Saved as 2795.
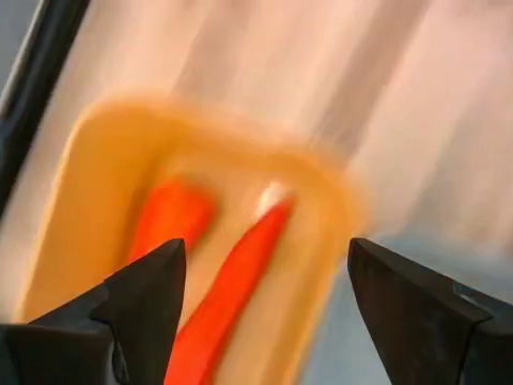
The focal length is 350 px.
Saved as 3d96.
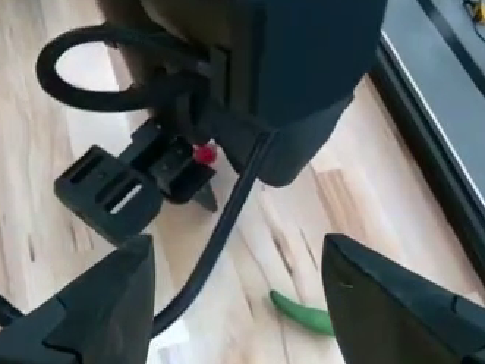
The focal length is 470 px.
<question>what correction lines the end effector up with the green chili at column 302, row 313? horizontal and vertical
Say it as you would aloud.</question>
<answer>Right six centimetres, down thirteen centimetres</answer>
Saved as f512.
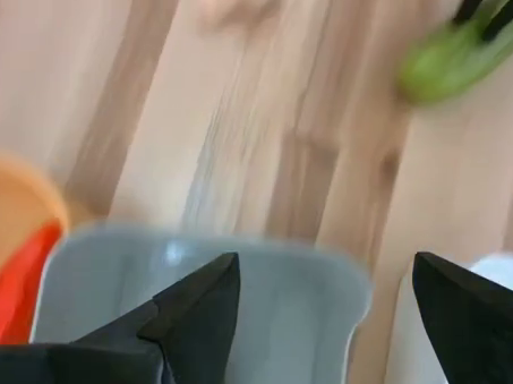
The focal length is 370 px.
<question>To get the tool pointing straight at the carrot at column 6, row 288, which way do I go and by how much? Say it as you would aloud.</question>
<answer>Left seventeen centimetres, down five centimetres</answer>
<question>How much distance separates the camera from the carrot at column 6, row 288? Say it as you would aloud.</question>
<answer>Twenty centimetres</answer>
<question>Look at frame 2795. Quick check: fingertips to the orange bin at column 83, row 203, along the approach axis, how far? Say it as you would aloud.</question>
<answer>Eight centimetres</answer>
